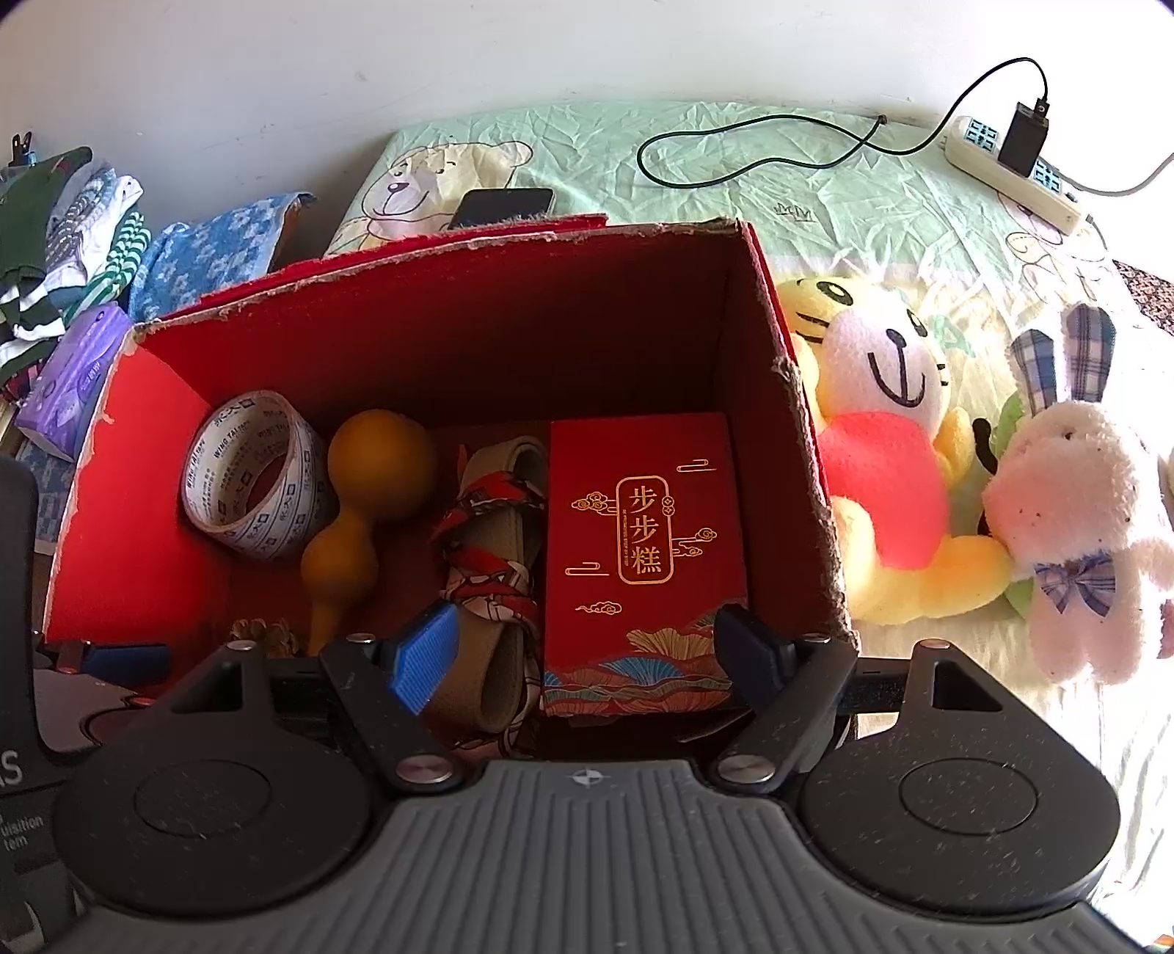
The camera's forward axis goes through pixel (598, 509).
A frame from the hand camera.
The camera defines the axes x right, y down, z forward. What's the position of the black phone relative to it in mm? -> -82, -203, 364
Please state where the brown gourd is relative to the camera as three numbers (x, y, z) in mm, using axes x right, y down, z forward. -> -96, -11, 233
